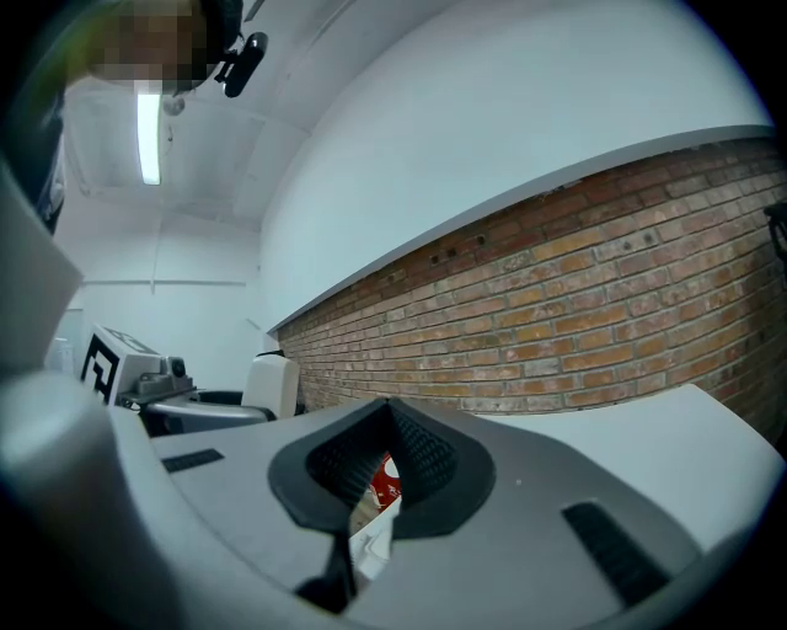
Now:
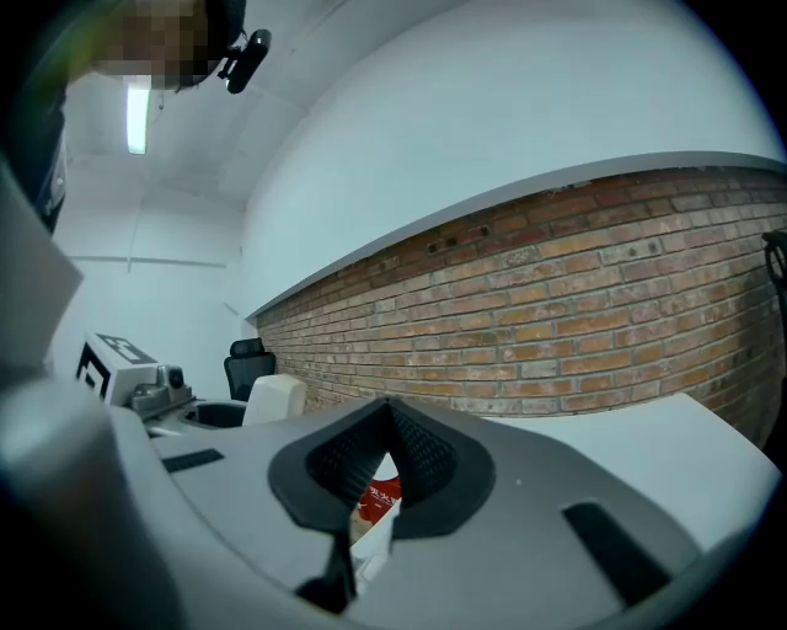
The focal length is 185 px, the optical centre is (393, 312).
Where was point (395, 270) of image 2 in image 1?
[402, 281]
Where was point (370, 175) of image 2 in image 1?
[373, 196]
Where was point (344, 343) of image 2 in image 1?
[361, 352]
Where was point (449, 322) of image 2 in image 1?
[454, 328]
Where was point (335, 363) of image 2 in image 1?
[353, 370]
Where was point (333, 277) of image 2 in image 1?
[347, 291]
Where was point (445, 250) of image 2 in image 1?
[446, 260]
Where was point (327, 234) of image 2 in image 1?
[339, 252]
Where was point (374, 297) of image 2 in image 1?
[385, 307]
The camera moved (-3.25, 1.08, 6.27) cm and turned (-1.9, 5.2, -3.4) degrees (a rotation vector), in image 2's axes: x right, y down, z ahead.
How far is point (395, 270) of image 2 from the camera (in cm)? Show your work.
Match in image 1: (402, 281)
Lens distortion: small
Corrected for the turn = (402, 281) rotated by (1.9, -5.2, 3.4) degrees = (387, 275)
Shift in x = 387 - 395 = -8 px, too small to triangulate
Depth ≈ 76.7 cm
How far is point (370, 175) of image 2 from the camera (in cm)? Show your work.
Match in image 1: (373, 196)
Lens distortion: too large to triangulate
Depth ≈ 65.7 cm
